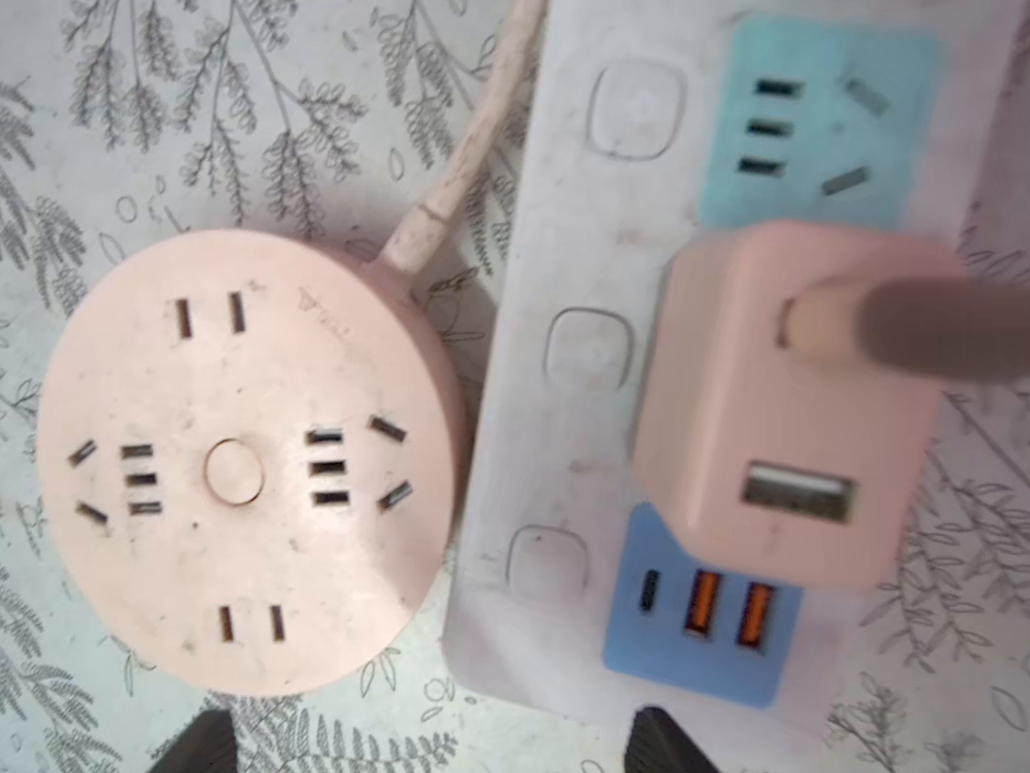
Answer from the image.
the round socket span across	10.0 cm
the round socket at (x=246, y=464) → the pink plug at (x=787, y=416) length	10.7 cm
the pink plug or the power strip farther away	the power strip
